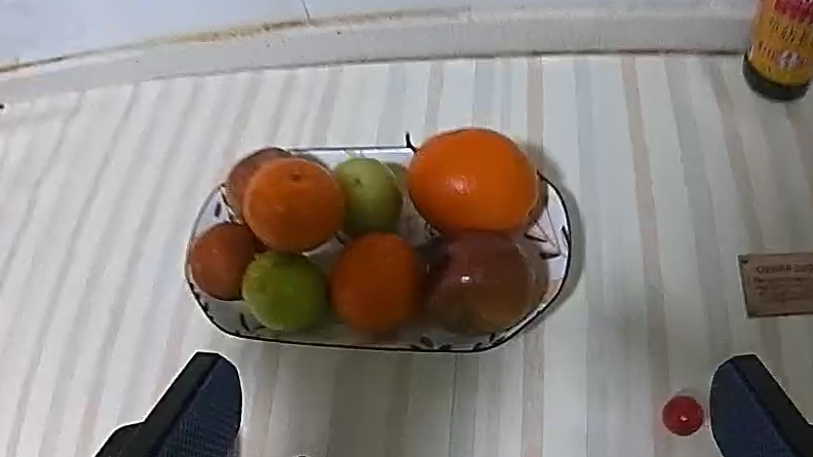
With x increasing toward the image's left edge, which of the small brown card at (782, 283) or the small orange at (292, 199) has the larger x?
The small orange
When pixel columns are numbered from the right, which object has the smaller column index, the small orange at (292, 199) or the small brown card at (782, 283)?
The small brown card
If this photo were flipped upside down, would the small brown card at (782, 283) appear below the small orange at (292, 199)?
No
